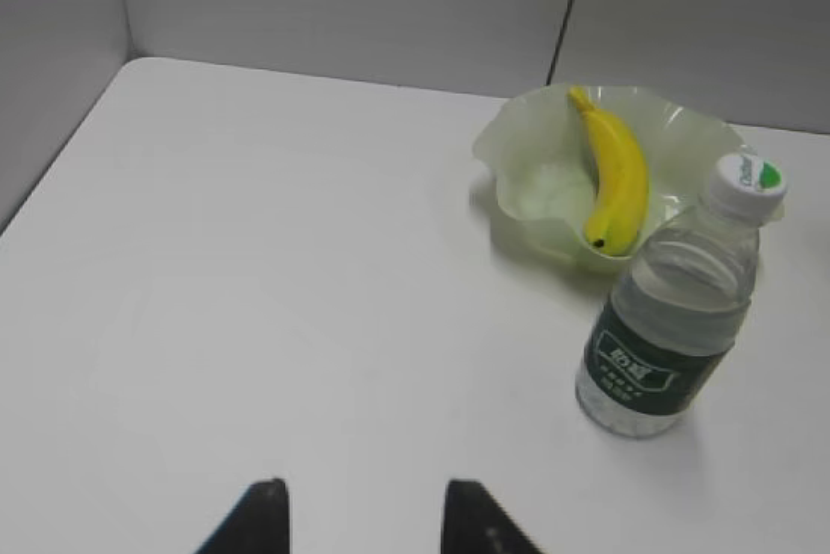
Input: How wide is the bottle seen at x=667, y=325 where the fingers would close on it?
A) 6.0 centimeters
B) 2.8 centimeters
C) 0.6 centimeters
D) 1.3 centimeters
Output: A
